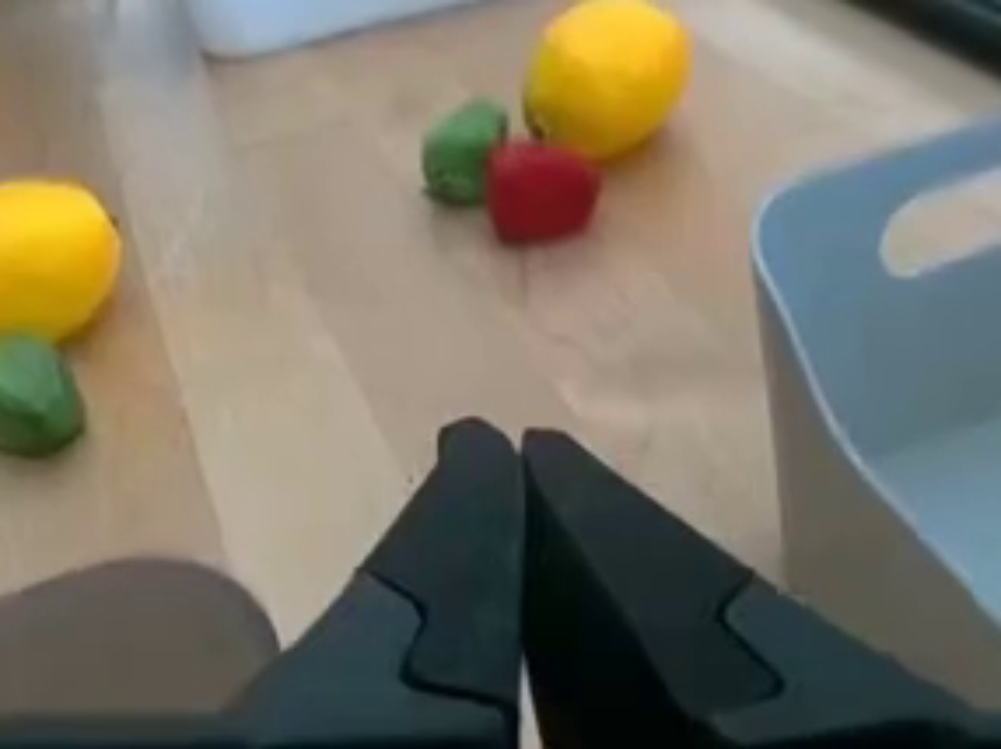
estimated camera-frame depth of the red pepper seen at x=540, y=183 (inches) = 14
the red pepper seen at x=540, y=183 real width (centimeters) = 3
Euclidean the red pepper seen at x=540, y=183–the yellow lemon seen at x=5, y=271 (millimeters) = 159
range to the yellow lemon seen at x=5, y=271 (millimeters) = 325
